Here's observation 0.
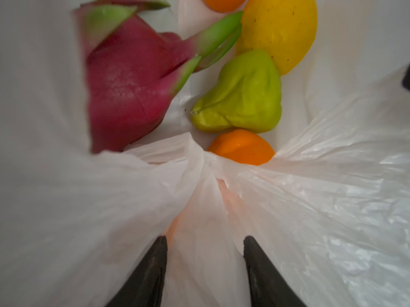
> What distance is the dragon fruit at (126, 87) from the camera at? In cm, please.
The depth is 10.2 cm.
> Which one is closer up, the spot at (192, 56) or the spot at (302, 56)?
The spot at (192, 56) is closer.
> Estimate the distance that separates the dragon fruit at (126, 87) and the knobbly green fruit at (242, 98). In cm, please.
Looks like 8.3 cm.
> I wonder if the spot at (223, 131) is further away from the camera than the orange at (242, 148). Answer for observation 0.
yes
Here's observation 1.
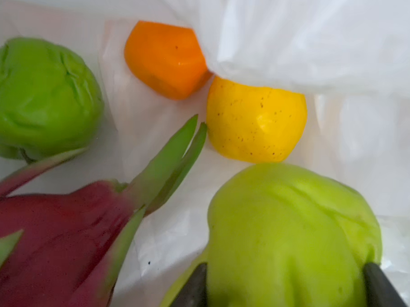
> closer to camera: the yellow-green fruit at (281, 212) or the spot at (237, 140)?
It looks like the yellow-green fruit at (281, 212) is nearer.
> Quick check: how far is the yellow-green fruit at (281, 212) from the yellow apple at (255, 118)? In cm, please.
About 12.0 cm.
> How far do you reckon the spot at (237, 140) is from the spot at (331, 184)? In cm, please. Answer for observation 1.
11.7 cm
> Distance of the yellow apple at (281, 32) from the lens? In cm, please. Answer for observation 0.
The yellow apple at (281, 32) sits about 14.6 cm away.
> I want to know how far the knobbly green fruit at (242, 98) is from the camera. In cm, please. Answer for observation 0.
13.6 cm, roughly.
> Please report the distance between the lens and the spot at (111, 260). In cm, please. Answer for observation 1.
It's roughly 18.0 cm from the lens.
